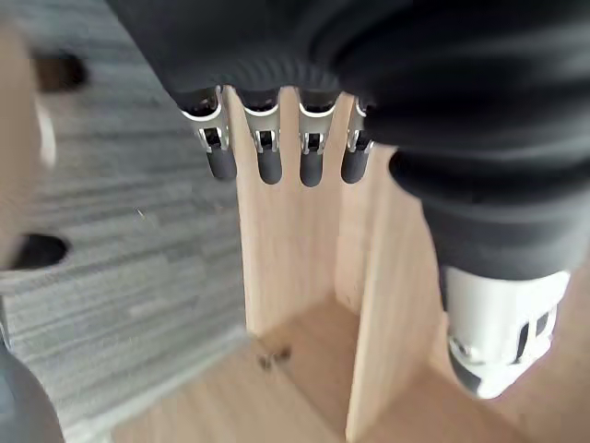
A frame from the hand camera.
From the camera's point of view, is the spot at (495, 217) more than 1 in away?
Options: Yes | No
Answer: Yes
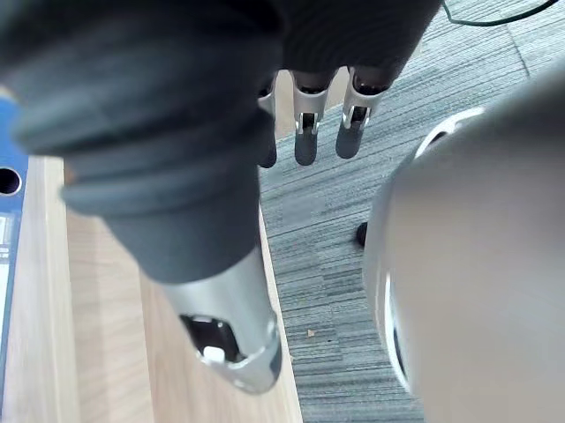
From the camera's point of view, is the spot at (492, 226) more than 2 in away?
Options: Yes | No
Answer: Yes
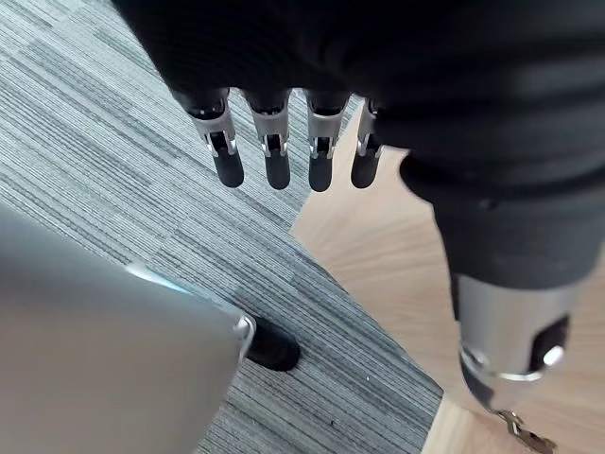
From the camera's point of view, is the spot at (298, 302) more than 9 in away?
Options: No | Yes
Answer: Yes
